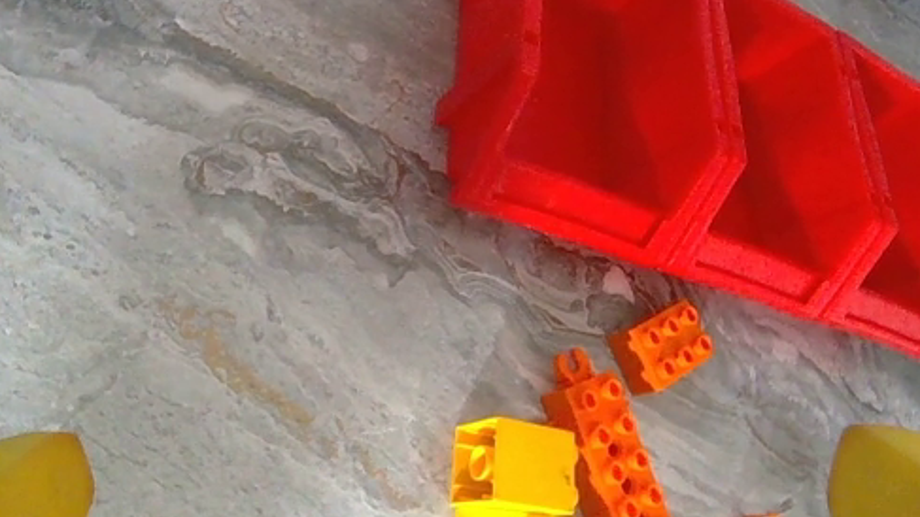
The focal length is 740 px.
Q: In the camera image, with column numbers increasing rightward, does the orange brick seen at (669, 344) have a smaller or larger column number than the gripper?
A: larger
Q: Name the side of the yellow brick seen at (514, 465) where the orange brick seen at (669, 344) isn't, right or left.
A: left
